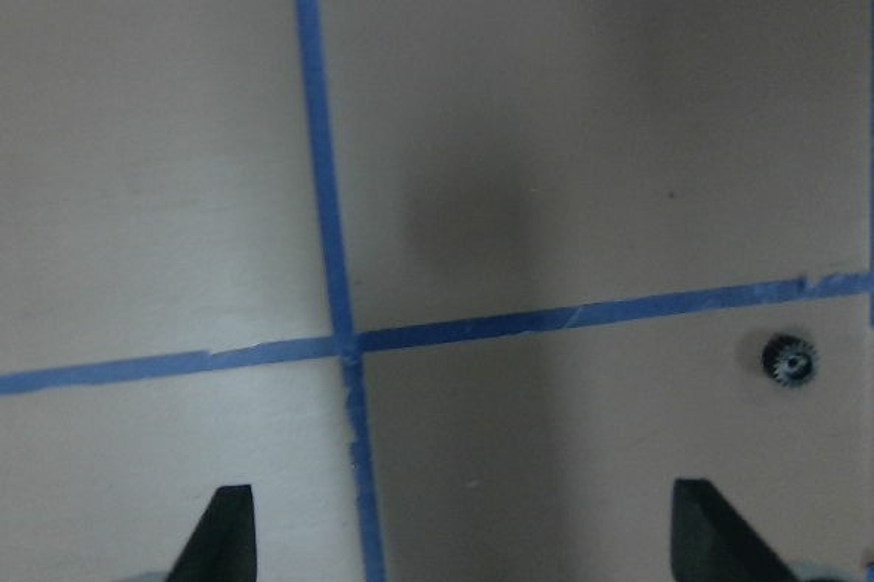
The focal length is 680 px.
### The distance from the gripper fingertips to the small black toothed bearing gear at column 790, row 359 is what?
approximately 0.223 m

